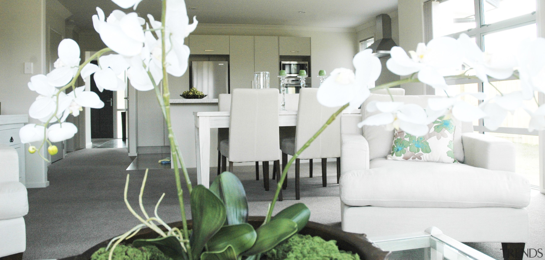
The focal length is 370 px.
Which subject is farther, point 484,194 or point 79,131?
point 79,131

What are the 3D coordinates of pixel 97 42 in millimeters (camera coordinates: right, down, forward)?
(-3607, -1798, 7535)

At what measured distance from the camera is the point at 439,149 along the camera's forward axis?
2.29 m

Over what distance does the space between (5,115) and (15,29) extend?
1010mm

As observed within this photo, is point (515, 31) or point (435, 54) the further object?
point (515, 31)

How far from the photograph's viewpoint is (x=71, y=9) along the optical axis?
607 cm

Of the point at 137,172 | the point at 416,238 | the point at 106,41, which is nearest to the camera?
the point at 106,41

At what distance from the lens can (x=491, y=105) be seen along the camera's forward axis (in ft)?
1.16

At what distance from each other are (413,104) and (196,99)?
4413mm

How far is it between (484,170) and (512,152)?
0.24 m

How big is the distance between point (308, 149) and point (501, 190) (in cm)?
159

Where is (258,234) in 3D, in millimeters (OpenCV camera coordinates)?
(-18, 131, 457)

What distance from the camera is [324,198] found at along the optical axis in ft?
10.2

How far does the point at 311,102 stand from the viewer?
3098 mm

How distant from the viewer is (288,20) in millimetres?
7266

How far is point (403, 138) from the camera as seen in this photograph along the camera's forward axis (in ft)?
7.83

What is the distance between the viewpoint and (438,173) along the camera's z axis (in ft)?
6.05

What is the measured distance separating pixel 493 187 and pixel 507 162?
0.89 ft

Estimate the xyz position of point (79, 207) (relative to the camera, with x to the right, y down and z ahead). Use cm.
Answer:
(-154, 62, 293)

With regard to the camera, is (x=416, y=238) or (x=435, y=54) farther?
(x=416, y=238)

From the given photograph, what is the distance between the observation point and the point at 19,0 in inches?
150

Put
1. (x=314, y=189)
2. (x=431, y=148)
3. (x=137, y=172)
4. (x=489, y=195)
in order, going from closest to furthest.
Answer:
1. (x=489, y=195)
2. (x=431, y=148)
3. (x=314, y=189)
4. (x=137, y=172)

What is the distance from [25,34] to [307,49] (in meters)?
5.11
